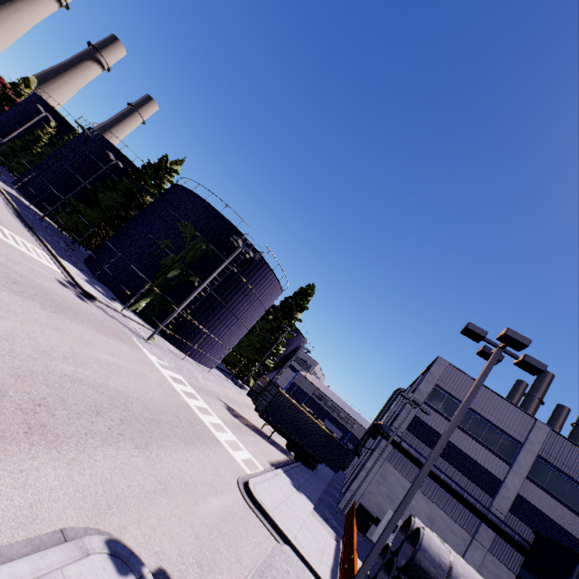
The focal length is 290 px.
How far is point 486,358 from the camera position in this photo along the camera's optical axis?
10672 mm

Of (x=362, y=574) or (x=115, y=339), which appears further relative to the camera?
(x=115, y=339)

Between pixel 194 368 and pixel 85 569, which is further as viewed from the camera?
pixel 194 368

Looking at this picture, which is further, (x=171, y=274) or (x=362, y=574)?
(x=171, y=274)

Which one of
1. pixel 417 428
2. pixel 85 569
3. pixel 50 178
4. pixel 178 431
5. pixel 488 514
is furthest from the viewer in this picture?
pixel 50 178

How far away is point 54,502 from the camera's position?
5500 millimetres

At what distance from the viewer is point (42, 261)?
1842cm

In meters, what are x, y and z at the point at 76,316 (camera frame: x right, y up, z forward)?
(-10.88, -1.36, 14.78)

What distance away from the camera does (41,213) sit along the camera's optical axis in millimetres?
34031

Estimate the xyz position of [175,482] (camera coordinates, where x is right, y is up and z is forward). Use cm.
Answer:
(-357, -603, 903)

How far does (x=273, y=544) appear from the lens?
10.5 meters

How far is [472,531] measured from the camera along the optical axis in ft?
67.6

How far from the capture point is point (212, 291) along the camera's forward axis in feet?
91.8

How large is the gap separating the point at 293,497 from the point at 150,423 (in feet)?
31.3

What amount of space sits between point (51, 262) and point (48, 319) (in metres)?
10.4

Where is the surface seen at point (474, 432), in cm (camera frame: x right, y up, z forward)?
(1491, -1155, 2333)

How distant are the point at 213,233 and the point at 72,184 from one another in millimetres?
22988

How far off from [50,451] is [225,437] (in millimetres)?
11396

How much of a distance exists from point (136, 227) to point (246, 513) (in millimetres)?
26733

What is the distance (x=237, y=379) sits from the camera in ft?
141

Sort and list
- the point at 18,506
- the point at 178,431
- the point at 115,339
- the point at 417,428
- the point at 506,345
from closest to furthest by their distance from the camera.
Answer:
the point at 18,506 → the point at 506,345 → the point at 178,431 → the point at 115,339 → the point at 417,428

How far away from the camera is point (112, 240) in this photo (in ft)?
95.3

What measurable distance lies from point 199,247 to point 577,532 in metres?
35.5
